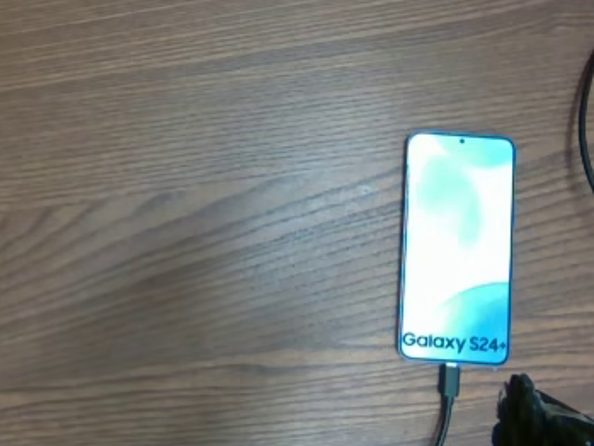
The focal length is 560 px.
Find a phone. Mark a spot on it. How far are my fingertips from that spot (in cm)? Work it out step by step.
Where the fingertips would meet: at (235, 412), depth: about 9.5 cm
Phone: at (462, 164), depth: about 38.6 cm
Forward = object depth - fingertip depth = 38.6 - 9.5 = 29.1 cm
Right of the fingertips: about 15.5 cm
Down from the fingertips: about -7.1 cm
Distance = sqrt(forward^2 + right^2 + down^2) = sqrt(29.1^2 + 15.5^2 + (-7.1)^2) = 33.7 cm
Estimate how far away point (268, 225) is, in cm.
39.2
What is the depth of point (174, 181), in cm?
39.5
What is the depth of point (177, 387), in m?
0.38
